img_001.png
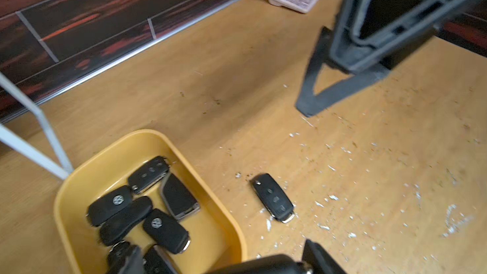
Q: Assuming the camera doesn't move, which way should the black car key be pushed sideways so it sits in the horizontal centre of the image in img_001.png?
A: Right.
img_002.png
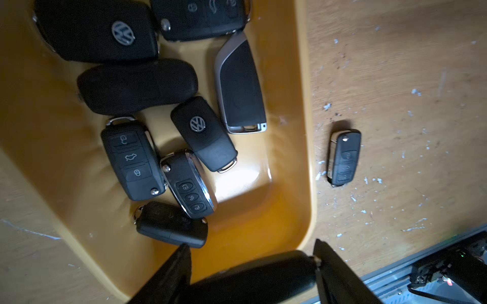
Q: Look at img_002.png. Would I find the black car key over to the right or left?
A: Left.
